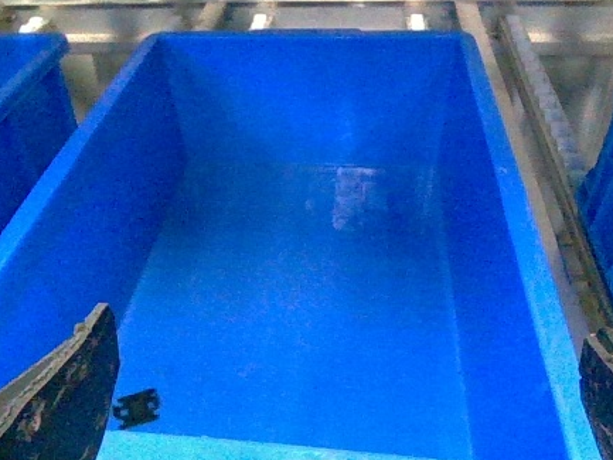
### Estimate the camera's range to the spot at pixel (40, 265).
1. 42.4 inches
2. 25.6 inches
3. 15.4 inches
3

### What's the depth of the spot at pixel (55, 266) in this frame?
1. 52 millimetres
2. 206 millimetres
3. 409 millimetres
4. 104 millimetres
3

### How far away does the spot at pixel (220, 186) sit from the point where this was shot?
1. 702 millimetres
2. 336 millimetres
1

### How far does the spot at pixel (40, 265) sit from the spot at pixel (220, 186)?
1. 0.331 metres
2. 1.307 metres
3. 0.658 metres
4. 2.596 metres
1

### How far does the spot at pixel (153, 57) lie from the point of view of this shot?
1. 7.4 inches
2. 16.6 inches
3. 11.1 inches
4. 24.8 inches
4

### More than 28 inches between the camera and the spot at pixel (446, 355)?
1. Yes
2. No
2

